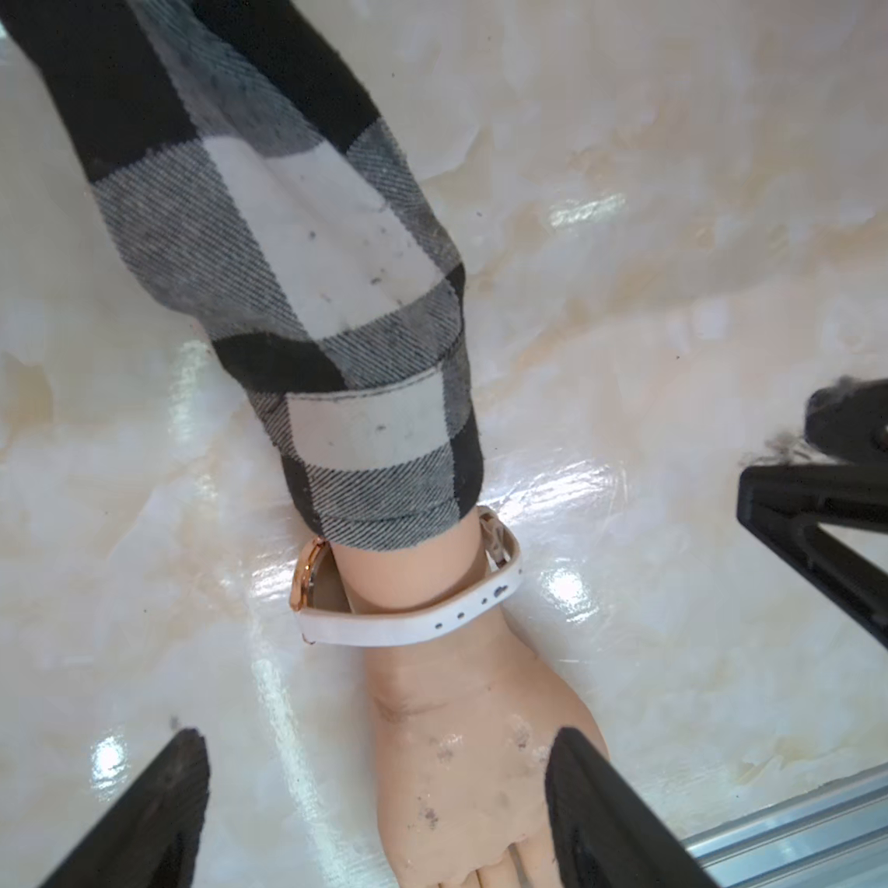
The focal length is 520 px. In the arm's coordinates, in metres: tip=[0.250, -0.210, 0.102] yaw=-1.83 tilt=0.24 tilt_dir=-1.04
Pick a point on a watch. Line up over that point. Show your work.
Watch: at (316, 597)
Spot straight below the gripper: (353, 595)
Offset right in the picture ≈ -0.010 m
Offset up in the picture ≈ -0.007 m
Picture right, in the arm's axes = (cos(yaw), sin(yaw)) = (cos(-1.83), sin(-1.83)) = (-0.256, -0.967)
Picture up, in the arm's axes = (-sin(yaw), cos(yaw)) = (0.967, -0.256)
Move = offset right × picture right + offset up × picture up = -0.010 × (-0.256, -0.967) + (-0.007) × (0.967, -0.256) = (-0.004, 0.011) m
New position = tip + move = (0.250, -0.210) + (-0.004, 0.011) = (0.246, -0.199) m
Distance to move = √((-0.004)² + 0.011²) = 0.012 m
Lined up before moving (within 0.02 m)? 0.012 < 0.02, so yes
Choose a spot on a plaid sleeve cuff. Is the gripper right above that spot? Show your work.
Plaid sleeve cuff: at (275, 228)
Spot straight below the gripper: (353, 595)
Offset right in the picture ≈ -0.015 m
Offset up in the picture ≈ 0.087 m
Picture right, in the arm's axes = (cos(yaw), sin(yaw)) = (cos(-1.83), sin(-1.83)) = (-0.256, -0.967)
Picture up, in the arm's axes = (-sin(yaw), cos(yaw)) = (0.967, -0.256)
Move = offset right × picture right + offset up × picture up = -0.015 × (-0.256, -0.967) + 0.087 × (0.967, -0.256) = (0.088, -0.008) m
New position = tip + move = (0.250, -0.210) + (0.088, -0.008) = (0.338, -0.218) m
Distance to move = √(0.088² + (-0.008)²) = 0.088 m
Lined up (within 0.02 m)? 0.088 ≥ 0.02, so no
